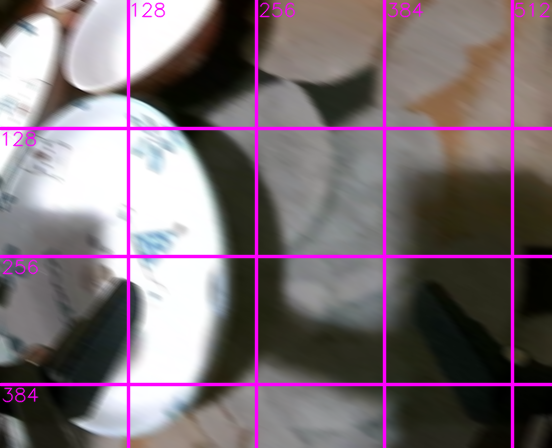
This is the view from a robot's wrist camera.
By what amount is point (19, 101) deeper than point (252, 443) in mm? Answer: 83 mm.
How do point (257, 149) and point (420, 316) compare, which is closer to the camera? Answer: Point (420, 316).
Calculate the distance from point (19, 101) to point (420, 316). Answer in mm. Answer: 356 mm.
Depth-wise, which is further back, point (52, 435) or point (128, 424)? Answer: Point (128, 424).
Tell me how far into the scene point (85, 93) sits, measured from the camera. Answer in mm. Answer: 209 mm.
